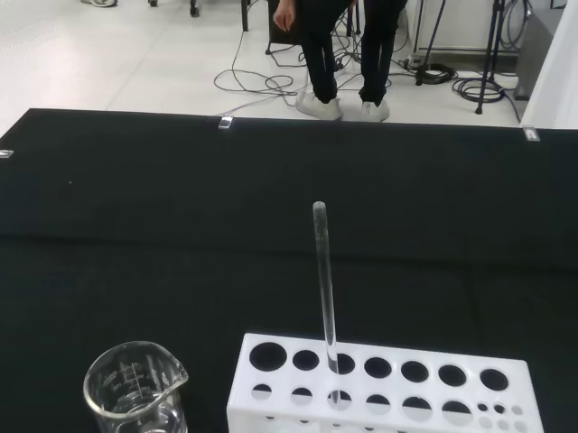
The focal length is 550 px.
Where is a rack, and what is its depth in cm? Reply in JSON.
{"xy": [387, 388], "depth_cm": 42.0}
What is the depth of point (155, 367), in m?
0.456
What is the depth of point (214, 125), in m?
0.921
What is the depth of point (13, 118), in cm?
238.9
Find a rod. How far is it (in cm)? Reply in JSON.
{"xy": [323, 280], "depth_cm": 37.4}
